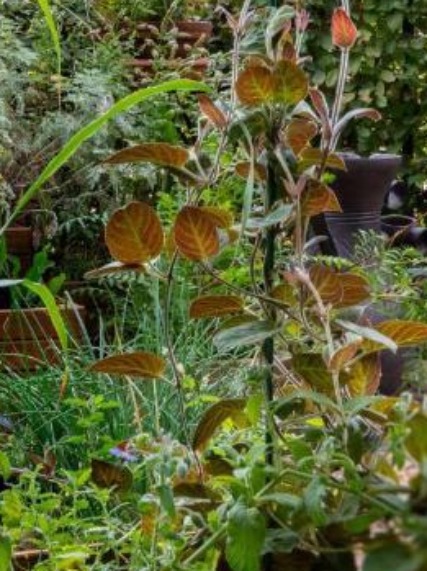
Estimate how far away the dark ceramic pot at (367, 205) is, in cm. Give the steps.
Edge pixels: (375, 153), (341, 257)
Physical size ~ 25.6 cm
Apparent size = sqrt((375 - 341)**2 + (257 - 153)**2) = 109 px
Focal length ~ 1260 px
Distance = focal length * physical size / apparent size = 1260 * 25.6 / 109 = 295.9 cm
